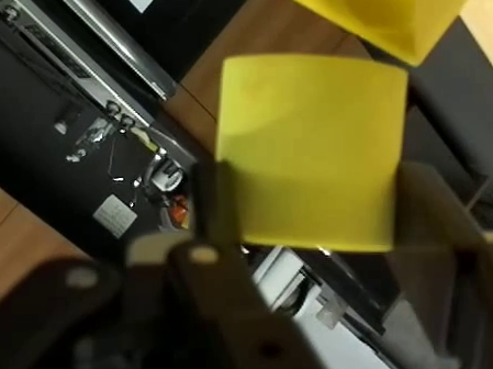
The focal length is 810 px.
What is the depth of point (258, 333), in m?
0.10
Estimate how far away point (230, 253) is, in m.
0.13
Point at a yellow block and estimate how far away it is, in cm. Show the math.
Location: (309, 147)
Opposite edges: (301, 246), (316, 57)
Size in the image = sqrt((316 - 301)^2 + (246 - 57)^2) = 190 px
True size ≈ 3.6 cm
Depth = focal length * true size / size in the image = 810 * 3.6 / 190 = 15.3 cm
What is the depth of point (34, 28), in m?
2.37
